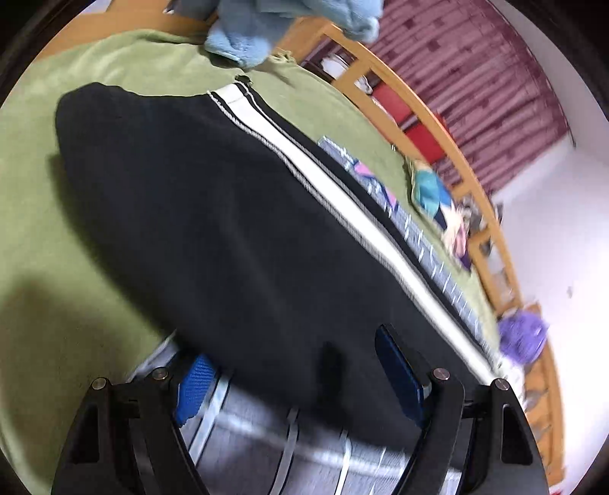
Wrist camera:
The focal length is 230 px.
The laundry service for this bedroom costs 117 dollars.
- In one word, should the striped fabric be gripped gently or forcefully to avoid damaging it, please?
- Gently
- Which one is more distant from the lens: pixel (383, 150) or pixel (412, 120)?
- Pixel (412, 120).
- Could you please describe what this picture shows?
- A two-fingered gripper is held over a bed where a black piece of fabric with a white stripe lies on top of other cloth, with a wooden bed frame behind it.
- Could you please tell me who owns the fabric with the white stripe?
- I can't tell from the photo.
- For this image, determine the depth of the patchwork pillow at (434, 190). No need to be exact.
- Around 59 centimeters.
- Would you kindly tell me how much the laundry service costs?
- The laundry service costs 117 dollars.
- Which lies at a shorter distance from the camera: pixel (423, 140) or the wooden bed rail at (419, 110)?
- The wooden bed rail at (419, 110).
